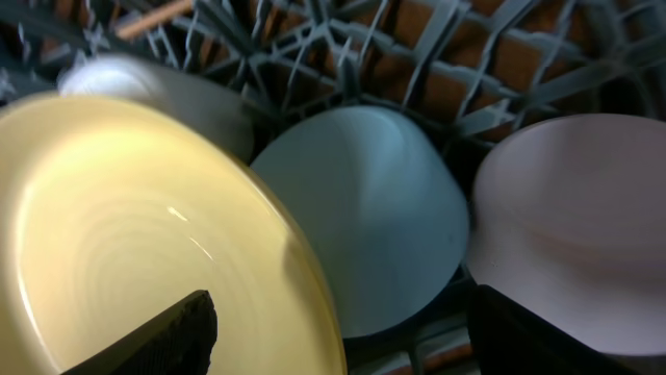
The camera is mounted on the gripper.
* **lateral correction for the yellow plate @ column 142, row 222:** left: 0.081 meters
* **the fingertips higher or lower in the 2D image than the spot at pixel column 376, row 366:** higher
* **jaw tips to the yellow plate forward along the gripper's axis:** 0.051 meters
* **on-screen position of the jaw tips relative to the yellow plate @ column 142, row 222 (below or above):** below
